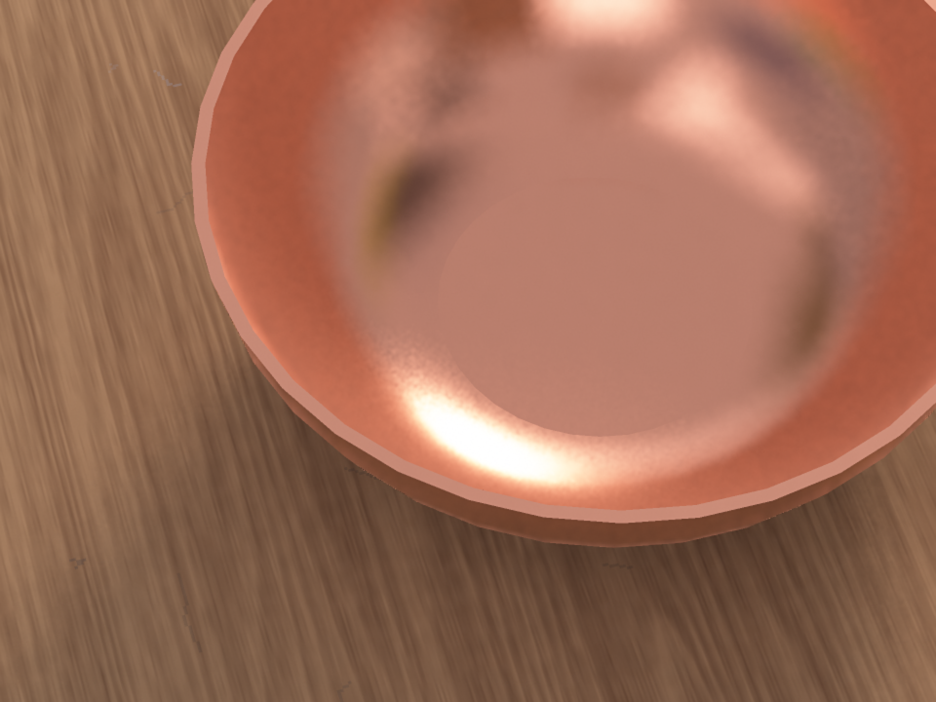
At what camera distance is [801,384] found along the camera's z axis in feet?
2.371

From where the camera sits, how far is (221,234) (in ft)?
2.287

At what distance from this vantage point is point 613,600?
2.296ft

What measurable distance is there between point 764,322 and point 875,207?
0.121 ft

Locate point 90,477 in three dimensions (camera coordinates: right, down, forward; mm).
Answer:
(-84, 28, 715)

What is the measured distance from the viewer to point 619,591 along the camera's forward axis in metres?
0.701

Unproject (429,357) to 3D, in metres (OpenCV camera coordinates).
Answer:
(-0.009, 0.001, 0.729)

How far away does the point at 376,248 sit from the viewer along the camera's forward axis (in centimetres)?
74.2

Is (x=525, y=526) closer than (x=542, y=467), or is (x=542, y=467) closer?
(x=525, y=526)

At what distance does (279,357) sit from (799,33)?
0.152 meters

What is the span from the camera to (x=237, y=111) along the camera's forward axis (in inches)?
28.14

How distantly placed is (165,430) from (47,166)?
8.1 cm

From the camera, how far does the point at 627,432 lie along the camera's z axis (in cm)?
71.9

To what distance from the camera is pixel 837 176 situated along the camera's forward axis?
2.446 ft

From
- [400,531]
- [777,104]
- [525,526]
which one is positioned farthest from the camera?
[777,104]

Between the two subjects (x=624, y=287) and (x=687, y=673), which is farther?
(x=624, y=287)

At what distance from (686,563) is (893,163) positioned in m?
0.107
